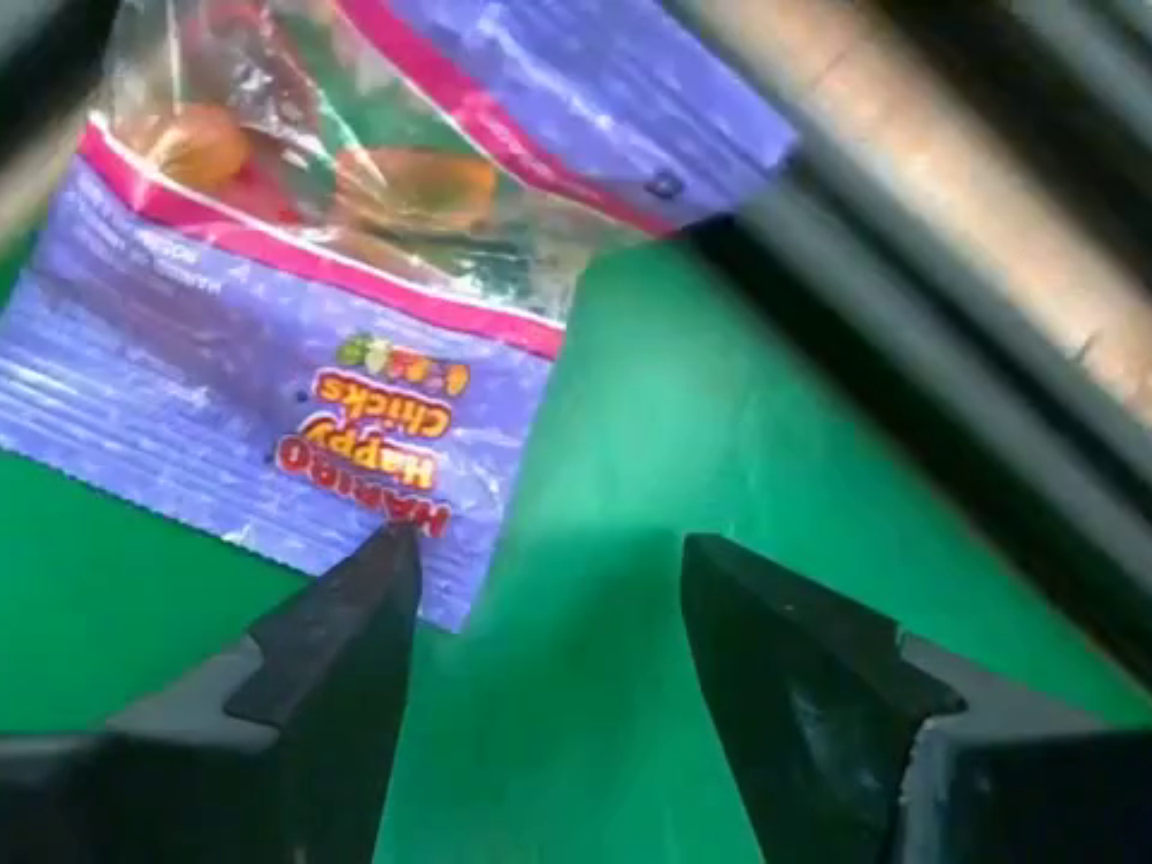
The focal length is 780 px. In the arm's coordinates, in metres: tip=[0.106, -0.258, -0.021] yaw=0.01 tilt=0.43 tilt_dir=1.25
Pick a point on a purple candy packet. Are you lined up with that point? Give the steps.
Purple candy packet: pixel (351, 286)
Where the gripper would land: (561, 565)
Offset right in the picture ≈ -0.029 m
Offset up in the picture ≈ 0.035 m
Picture right, in the arm's axes = (cos(yaw), sin(yaw)) = (cos(0.01), sin(0.01)) = (1.000, 0.010)
Picture up, in the arm's axes = (-sin(yaw), cos(yaw)) = (-0.010, 1.000)
Move = offset right × picture right + offset up × picture up = -0.029 × (1.000, 0.010) + 0.035 × (-0.010, 1.000) = (-0.029, 0.035) m
Goal = tip + move = (0.106, -0.258) + (-0.029, 0.035) = (0.077, -0.223) m
Length of the move = √((-0.029)² + 0.035²) = 0.045 m
Lined up (within 0.02 m)? 0.045 ≥ 0.02, so no
